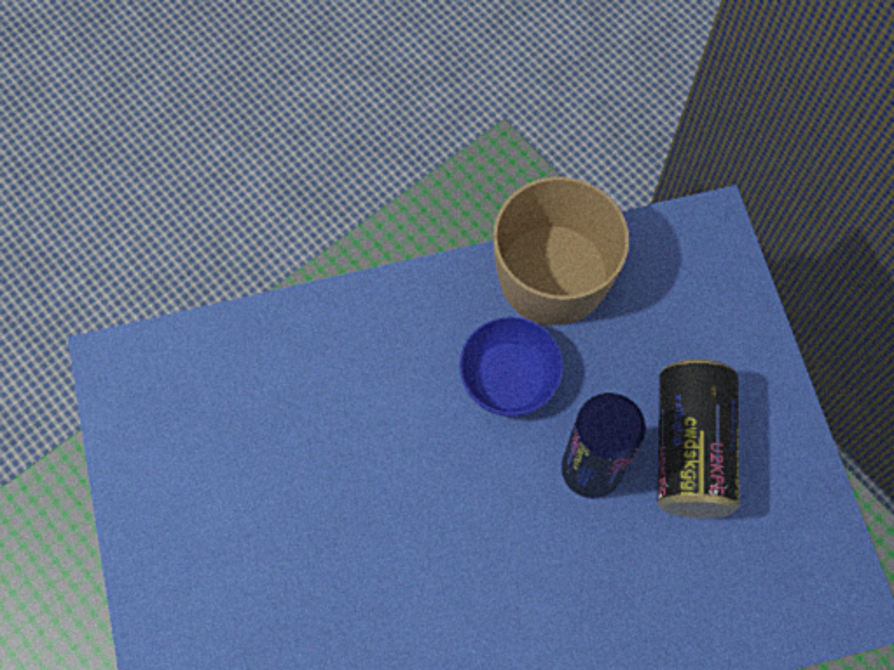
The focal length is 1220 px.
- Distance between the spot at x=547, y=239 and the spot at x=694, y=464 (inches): 10.2 in
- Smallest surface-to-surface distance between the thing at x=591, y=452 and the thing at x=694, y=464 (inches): 1.0 in
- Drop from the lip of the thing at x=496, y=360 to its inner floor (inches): 1.1 in
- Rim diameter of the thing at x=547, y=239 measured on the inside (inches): 4.3 in
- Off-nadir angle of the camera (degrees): 21 deg
